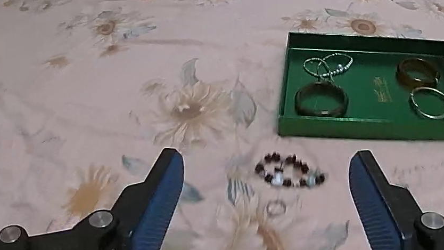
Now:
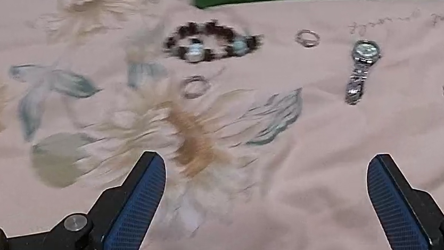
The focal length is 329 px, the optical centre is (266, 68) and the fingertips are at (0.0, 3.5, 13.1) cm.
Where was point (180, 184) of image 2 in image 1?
out of view
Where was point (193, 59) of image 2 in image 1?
[276, 185]
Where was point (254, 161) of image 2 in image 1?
out of view
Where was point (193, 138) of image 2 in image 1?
[273, 247]
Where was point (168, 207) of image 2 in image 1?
out of view
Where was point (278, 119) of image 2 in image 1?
[331, 241]
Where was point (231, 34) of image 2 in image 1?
[306, 168]
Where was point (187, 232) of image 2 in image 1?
out of view
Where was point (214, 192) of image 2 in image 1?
out of view
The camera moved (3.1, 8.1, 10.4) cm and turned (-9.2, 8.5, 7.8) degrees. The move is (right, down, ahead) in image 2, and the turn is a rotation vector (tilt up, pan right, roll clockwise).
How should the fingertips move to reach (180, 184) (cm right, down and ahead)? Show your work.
In image 1: out of view, so can't triangulate
Depth ≈ 18.0 cm
Right of the camera ≈ -5.0 cm
Down from the camera ≈ 6.8 cm
Offset = (right, down, depth) − fingertips = (-5.0, 6.8, 18.0) − (0.0, 3.5, 13.1) = (-5.0, 3.3, 4.9) cm
Is that point where the fingertips would close? no
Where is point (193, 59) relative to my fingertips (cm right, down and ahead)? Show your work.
In image 1: (276, 185)
Lens distortion: too large to triangulate
Depth ≈ 26.1 cm
Right of the camera = (x − centre x) × depth ÷ focal length = (193 − 266) × 26.1 ÷ 329 = -5.8 cm
Down from the camera = (y − centre y) × depth ÷ focal length = (59 − 68) × 26.1 ÷ 329 = -0.7 cm
Offset = (right, down, depth) − fingertips = (-5.8, -0.7, 26.1) − (0.0, 3.5, 13.1) = (-5.8, -4.2, 13.0) cm
Is that point where the fingertips would close? no
